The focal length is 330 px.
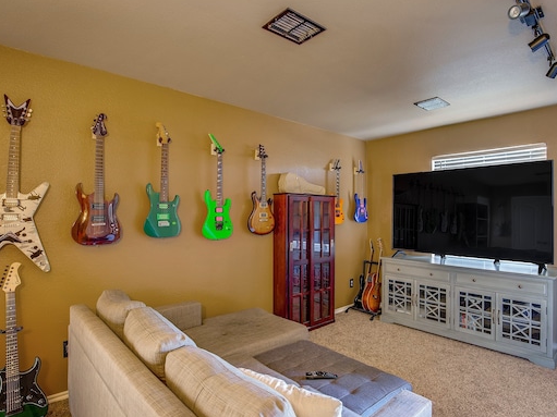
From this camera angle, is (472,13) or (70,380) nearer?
(472,13)

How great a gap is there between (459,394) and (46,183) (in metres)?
3.34

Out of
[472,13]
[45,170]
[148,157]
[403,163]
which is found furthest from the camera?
[403,163]

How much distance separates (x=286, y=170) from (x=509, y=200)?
7.75 ft

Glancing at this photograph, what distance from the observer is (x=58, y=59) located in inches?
97.1

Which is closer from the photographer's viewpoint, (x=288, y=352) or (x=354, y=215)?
(x=288, y=352)

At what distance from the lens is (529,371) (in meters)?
2.62

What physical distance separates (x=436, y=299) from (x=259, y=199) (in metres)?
2.23

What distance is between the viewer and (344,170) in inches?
178

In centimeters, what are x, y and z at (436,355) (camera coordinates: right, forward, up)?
(151, 299, -140)

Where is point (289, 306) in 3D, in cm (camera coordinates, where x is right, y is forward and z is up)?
(13, 354, -107)

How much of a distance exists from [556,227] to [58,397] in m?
4.58

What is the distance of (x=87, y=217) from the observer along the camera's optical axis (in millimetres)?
2508

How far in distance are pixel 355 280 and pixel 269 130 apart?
246 cm

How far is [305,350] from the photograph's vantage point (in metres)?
2.32

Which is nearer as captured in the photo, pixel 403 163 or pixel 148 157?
pixel 148 157

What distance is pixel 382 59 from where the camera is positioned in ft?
7.34

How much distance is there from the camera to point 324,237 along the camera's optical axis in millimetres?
3920

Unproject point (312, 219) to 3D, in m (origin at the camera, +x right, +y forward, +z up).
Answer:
(0.40, 3.78, -0.13)

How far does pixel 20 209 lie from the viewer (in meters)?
2.29

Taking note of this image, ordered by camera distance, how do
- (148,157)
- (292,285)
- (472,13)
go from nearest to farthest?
(472,13) < (148,157) < (292,285)

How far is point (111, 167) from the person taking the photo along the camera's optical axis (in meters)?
2.67

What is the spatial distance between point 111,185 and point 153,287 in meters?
0.91
